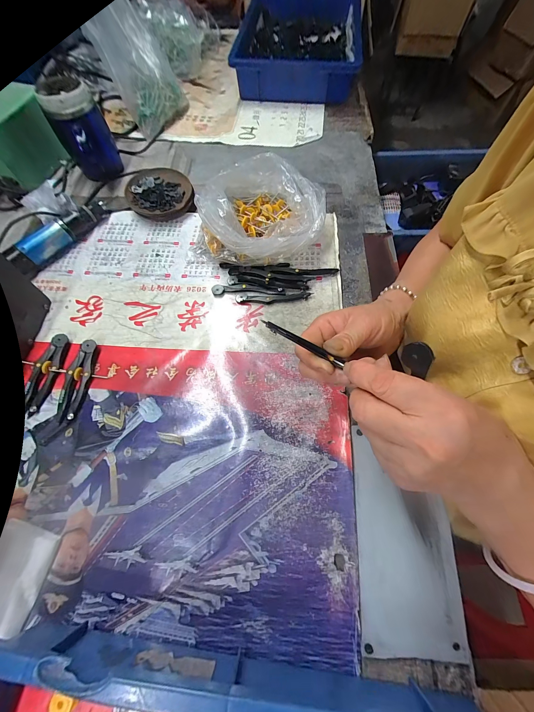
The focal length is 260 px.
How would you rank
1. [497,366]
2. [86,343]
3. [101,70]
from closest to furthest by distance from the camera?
[497,366] → [86,343] → [101,70]

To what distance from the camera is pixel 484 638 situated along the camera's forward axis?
0.409 m

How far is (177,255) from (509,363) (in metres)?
0.450

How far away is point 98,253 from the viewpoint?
443 millimetres

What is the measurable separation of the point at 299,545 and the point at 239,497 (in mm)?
78

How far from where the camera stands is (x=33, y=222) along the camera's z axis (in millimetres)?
465

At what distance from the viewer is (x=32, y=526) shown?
0.287m

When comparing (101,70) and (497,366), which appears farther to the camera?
(101,70)

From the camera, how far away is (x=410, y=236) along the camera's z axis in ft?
1.890

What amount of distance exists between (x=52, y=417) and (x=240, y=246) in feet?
1.102

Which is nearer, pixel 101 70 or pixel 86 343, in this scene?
pixel 86 343

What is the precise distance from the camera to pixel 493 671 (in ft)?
1.089

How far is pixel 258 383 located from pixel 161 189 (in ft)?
1.332

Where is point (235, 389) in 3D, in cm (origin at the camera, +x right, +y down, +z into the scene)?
(-4.1, 4.4, 34.6)

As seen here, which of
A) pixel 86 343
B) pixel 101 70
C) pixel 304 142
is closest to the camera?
pixel 86 343

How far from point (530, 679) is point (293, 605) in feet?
1.114

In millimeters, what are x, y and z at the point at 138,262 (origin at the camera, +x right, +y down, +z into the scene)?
(-214, -155, 435)

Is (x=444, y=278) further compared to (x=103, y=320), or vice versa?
(x=103, y=320)

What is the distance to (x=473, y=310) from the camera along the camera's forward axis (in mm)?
212

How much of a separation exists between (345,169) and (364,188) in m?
0.072

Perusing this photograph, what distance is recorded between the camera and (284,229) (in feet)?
1.265

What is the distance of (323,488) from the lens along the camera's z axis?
0.295 metres

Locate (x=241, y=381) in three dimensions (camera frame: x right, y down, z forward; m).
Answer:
(-0.034, 0.034, 0.350)
